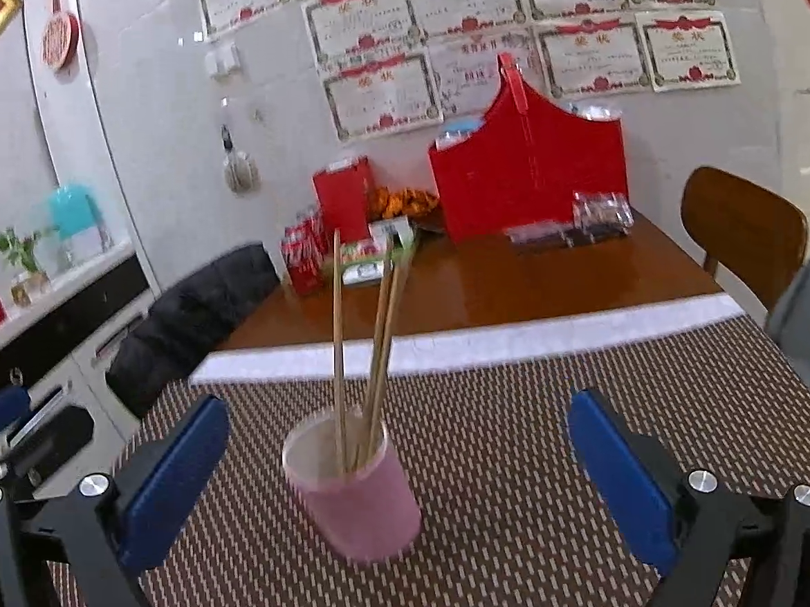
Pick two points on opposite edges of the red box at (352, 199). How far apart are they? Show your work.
Actual size ≈ 11.8 cm
Endpoints: (321, 209), (369, 195)
Apparent size = √((369 − 321)² + (209 − 195)²) = 50 px
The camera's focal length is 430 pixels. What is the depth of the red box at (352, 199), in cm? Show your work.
Distance from the camera = focal length × actual size ÷ apparent size = 430 × 11.8 ÷ 50 = 101.5 cm
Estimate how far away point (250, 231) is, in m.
1.224
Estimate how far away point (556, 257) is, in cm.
71.9
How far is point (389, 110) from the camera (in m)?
1.011
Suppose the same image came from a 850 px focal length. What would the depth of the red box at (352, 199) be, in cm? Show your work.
Distance from the camera = focal length × actual size ÷ apparent size = 850 × 11.8 ÷ 50 = 200.6 cm
